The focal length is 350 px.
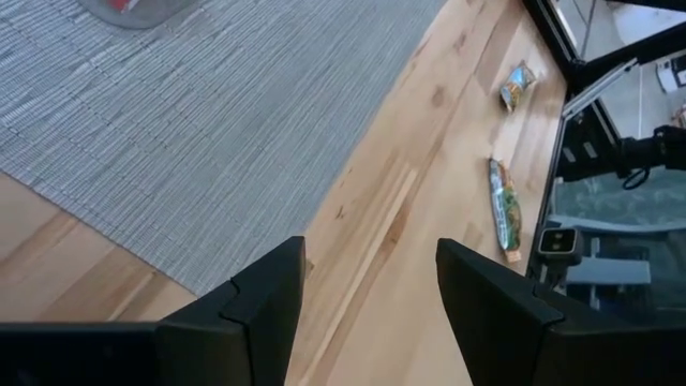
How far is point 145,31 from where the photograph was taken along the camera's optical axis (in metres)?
0.222

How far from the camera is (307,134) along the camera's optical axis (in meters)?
0.286

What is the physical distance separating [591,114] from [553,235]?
1.329 ft

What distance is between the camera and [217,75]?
0.247 meters

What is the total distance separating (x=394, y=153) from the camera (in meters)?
0.347

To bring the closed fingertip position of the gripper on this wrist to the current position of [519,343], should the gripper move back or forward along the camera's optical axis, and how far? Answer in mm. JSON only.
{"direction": "back", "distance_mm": 43}

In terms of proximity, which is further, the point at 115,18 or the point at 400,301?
the point at 400,301

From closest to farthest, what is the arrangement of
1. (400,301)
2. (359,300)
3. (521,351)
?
(521,351) < (359,300) < (400,301)

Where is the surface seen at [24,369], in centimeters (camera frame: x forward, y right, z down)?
(3.4, -3.2, 1.7)

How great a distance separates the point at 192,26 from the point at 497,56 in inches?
18.13

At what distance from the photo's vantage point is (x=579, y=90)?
0.697m

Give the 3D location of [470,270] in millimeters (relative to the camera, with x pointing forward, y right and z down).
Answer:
(84, 30, 18)

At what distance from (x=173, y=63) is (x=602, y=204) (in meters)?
2.382

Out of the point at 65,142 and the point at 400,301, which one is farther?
the point at 400,301

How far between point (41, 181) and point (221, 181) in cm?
9.3

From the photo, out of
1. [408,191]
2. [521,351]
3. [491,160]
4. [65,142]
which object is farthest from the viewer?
[491,160]

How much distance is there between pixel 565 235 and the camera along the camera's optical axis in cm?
45.5

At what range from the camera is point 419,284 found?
333 millimetres

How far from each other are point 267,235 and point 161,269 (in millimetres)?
71

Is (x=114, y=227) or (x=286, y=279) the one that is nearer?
(x=286, y=279)

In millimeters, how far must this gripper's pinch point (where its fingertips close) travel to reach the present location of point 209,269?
149

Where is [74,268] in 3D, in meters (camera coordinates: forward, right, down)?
(0.179, -0.141, 0.038)

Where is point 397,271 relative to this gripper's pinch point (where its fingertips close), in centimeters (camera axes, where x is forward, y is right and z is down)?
(20.9, 3.7, 5.0)

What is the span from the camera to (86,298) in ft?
0.589

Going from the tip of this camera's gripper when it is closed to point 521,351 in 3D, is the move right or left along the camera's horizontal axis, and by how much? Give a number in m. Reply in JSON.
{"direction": "right", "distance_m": 0.023}

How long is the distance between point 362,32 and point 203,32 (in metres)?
0.166

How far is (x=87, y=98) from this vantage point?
0.644 ft
